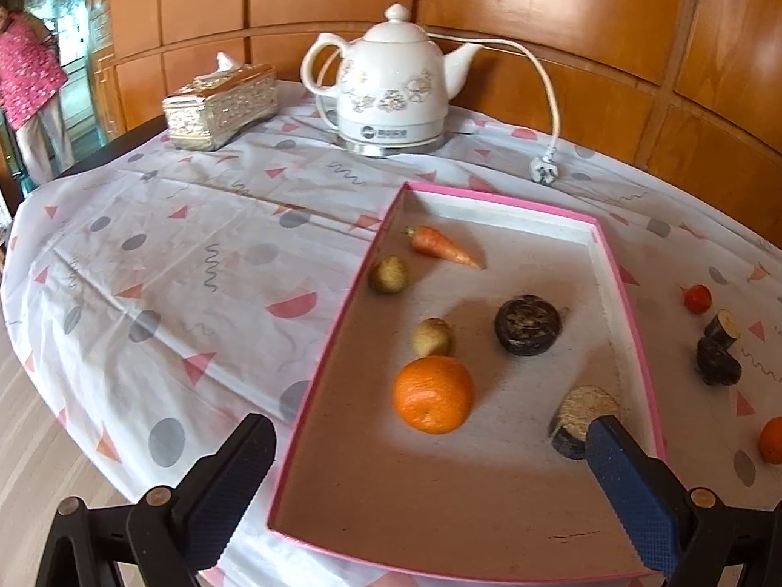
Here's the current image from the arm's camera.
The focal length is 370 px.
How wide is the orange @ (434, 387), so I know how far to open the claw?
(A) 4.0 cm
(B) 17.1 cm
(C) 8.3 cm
A
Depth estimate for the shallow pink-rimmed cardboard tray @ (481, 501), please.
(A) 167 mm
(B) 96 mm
A
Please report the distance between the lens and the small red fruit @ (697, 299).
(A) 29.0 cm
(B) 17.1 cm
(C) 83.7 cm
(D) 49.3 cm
A
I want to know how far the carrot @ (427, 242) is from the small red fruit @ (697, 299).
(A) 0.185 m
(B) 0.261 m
B
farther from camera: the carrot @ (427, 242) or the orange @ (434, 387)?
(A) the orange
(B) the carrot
B
